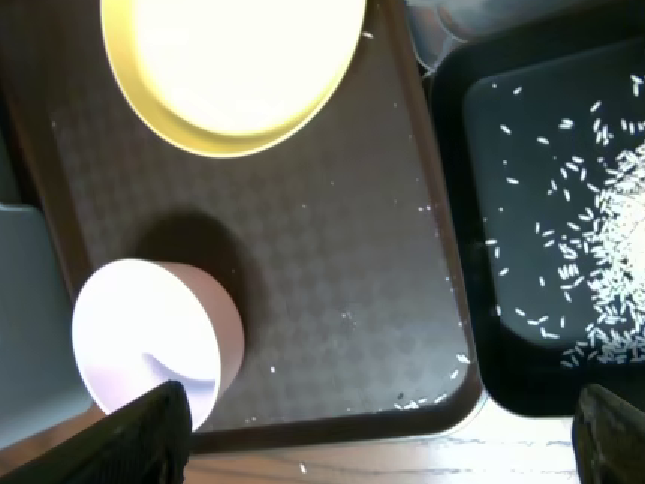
To push the white paper cup out of the shot without it ever being centred, should the camera turn right or left?
Right.
Would the white paper cup be in the half of this photo touching the neighbouring image if the neighbour went on the right?
No.
